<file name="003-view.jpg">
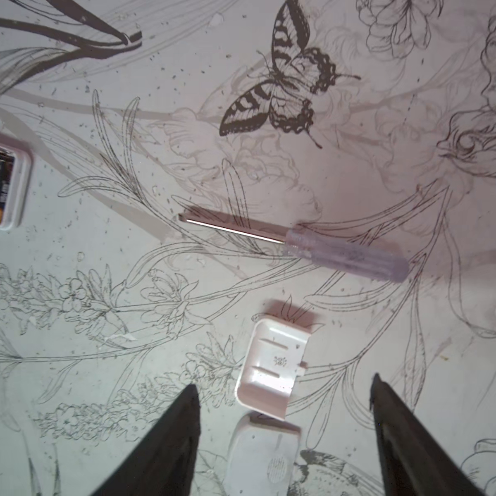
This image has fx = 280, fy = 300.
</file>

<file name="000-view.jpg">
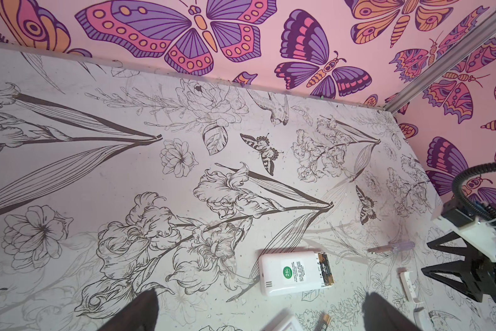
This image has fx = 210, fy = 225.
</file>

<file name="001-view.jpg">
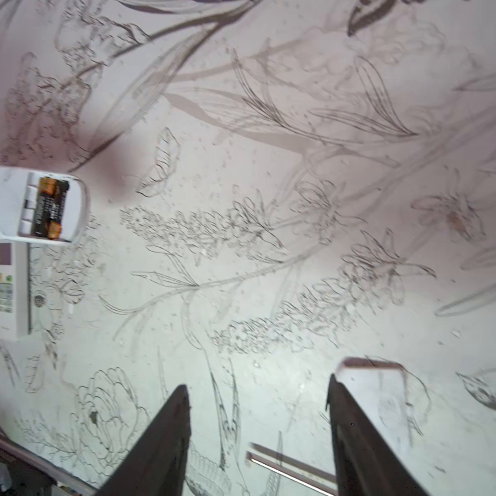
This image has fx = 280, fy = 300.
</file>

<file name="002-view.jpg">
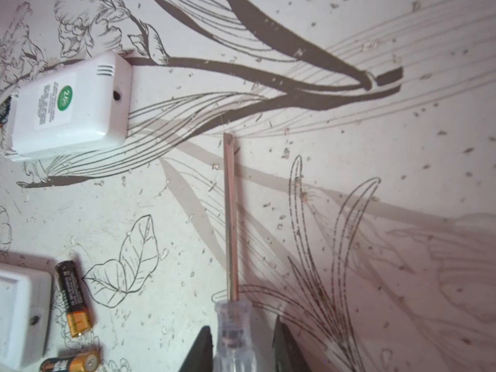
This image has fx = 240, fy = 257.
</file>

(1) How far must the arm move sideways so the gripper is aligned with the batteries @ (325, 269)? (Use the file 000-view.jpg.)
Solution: My estimate is 11.2cm to the right.
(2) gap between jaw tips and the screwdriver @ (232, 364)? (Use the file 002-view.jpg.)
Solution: About 0.9cm straight-line.
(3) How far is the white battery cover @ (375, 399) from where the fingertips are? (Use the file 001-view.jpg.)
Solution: Estimated at 12.5cm.
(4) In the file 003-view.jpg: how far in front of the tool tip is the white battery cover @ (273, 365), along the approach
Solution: Around 6.7cm forward.
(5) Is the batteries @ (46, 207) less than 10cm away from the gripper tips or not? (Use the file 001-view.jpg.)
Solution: no
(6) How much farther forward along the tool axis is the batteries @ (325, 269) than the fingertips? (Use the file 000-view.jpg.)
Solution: That'd be 18.9cm.
